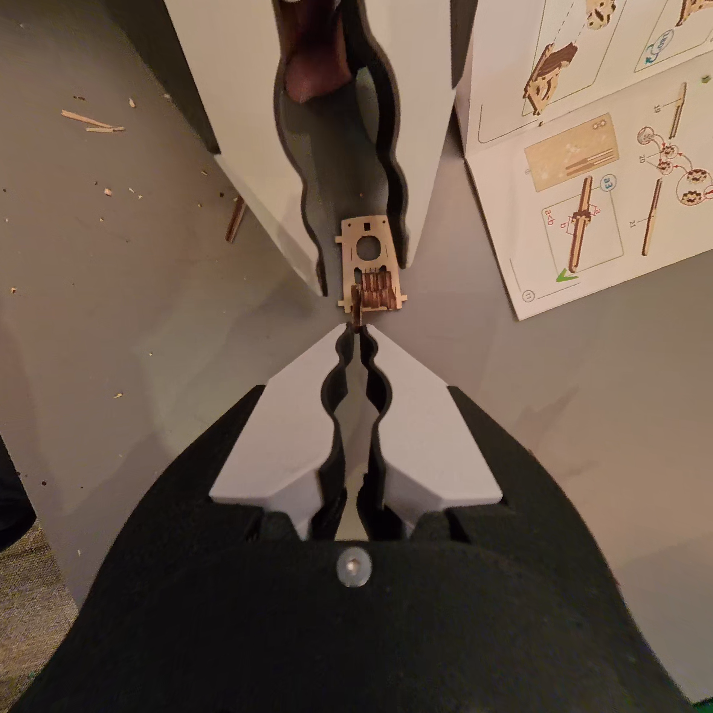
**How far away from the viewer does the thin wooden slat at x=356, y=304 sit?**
15.6 cm

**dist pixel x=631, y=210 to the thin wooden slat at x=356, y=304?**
14.7 cm

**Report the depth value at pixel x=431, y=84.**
9.5 cm

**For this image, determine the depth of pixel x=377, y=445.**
7.5 cm

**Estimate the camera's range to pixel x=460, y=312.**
16.5 cm

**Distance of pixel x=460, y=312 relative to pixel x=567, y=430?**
9.0 cm

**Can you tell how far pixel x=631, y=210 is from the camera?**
15.3 cm

